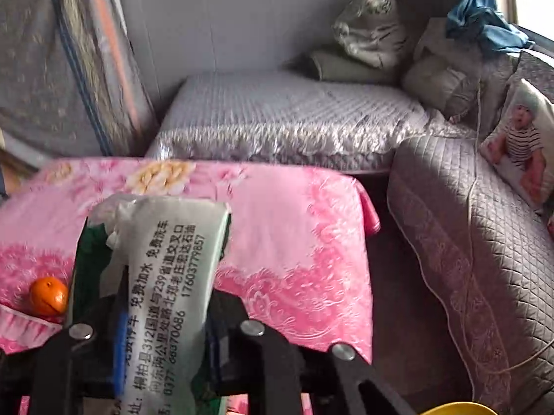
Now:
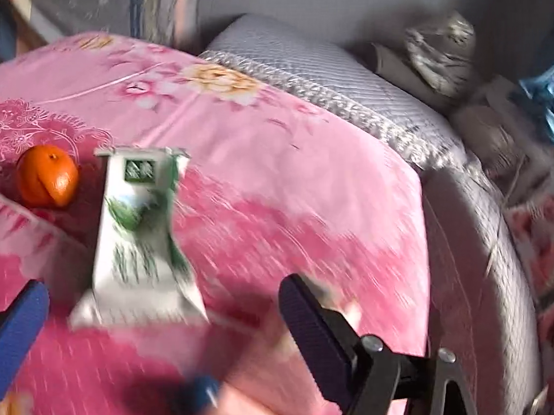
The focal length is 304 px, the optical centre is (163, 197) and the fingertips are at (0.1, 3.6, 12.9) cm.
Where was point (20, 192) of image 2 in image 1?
[36, 310]
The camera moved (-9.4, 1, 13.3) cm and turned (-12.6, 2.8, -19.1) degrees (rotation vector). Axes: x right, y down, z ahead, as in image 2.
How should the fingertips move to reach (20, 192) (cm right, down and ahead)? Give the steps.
In image 1: (36, 310)
Lens distortion: too large to triangulate
Estimated depth ≈ 24.4 cm
Right of the camera ≈ -12.4 cm
Down from the camera ≈ -0.5 cm
Offset = (right, down, depth) − fingertips = (-12.4, -0.5, 24.4) − (0.1, 3.6, 12.9) = (-12.5, -4.1, 11.5) cm
Between the fingers? no
